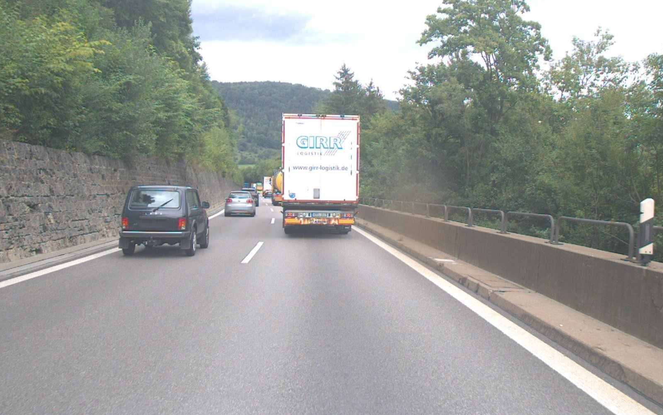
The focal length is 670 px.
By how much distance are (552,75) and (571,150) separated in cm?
1030

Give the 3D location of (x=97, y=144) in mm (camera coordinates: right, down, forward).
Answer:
(-7179, -1860, 20677)

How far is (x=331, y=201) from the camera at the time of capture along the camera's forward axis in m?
21.5

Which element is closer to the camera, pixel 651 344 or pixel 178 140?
pixel 651 344

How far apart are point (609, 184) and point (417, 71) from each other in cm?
2263

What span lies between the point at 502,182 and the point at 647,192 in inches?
331

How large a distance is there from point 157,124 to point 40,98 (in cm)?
1308

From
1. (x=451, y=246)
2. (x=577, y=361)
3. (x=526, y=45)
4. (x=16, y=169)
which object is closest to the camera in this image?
(x=577, y=361)

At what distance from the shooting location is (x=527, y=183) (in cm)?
2489

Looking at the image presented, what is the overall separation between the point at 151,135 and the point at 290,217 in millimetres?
9499

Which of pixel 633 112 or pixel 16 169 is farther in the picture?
pixel 633 112

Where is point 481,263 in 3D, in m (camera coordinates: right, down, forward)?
(2.97, 1.05, 13.23)

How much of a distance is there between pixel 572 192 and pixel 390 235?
5960mm

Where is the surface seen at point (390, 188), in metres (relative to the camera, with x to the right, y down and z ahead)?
(5.10, -1.53, 57.50)

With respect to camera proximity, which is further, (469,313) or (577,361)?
(469,313)

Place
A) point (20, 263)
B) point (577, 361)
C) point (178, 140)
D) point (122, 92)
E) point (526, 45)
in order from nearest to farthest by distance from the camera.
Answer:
point (577, 361)
point (20, 263)
point (122, 92)
point (526, 45)
point (178, 140)

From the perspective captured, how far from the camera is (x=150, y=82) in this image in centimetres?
2430

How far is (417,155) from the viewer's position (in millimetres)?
48117

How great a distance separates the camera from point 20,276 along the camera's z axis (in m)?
12.3

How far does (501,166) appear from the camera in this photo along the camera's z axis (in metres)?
30.1

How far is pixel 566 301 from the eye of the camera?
353 inches

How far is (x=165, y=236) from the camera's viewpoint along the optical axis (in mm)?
14309

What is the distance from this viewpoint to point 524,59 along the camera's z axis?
30.3 meters
